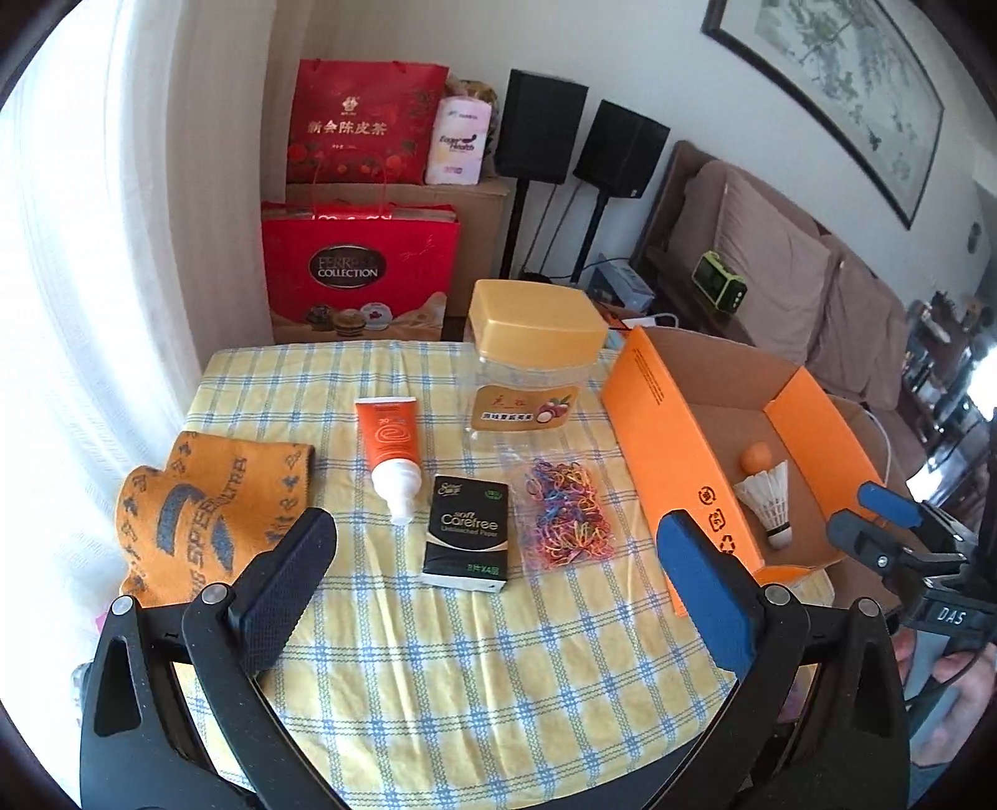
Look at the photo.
Check whether the width of the black tissue pack is under 4 in.

yes

So how far away from us is the round table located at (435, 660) in this picture? Report lengths in inches. Round it. Just the number.

8

From this vantage point, how far off is the black tissue pack? Report lengths in inches. Round it. Just the number.

9

